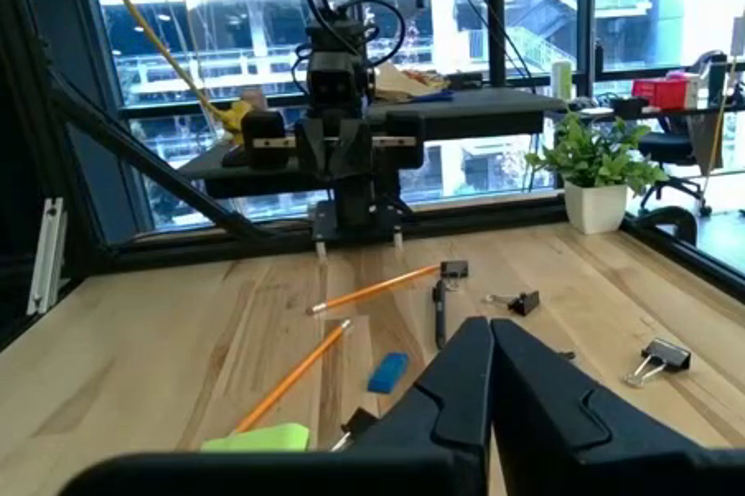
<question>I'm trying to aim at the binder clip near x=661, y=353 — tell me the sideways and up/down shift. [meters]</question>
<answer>0.168 to the right, then 0.180 down</answer>
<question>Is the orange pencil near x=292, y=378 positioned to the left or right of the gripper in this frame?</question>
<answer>left</answer>
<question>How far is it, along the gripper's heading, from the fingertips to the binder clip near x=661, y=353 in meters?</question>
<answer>0.286</answer>
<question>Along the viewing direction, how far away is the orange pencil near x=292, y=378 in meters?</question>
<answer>0.445</answer>
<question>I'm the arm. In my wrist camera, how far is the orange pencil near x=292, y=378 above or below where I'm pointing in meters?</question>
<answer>0.202 down</answer>
